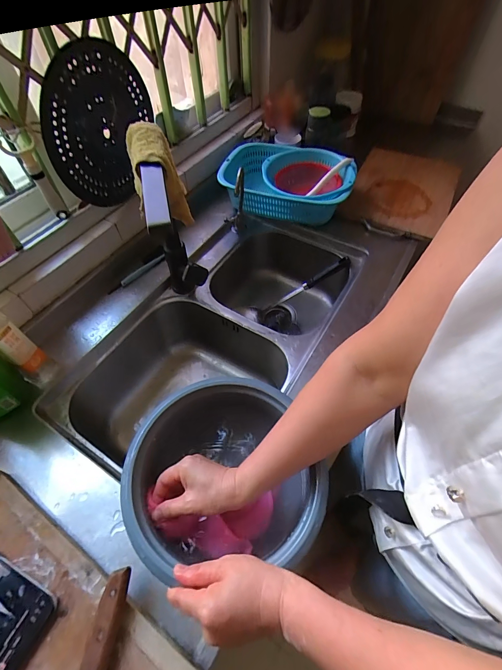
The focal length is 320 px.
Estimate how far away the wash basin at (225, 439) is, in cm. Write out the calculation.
Edges: (120, 482), (328, 481)
Actual span ≈ 29.4 cm
Apparent span = sqrt((328 - 120)^2 + (482 - 481)^2) = 208 px
Distance = focal length * actual span / apparent span = 320 * 29.4 / 208 = 45.2 cm
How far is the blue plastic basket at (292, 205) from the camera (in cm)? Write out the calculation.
Edges: (218, 170), (352, 191)
Actual span ≈ 38.1 cm
Apparent span = sqrt((352 - 218)^2 + (191 - 170)^2) = 136 px
Distance = focal length * actual span / apparent span = 320 * 38.1 / 136 = 89.6 cm
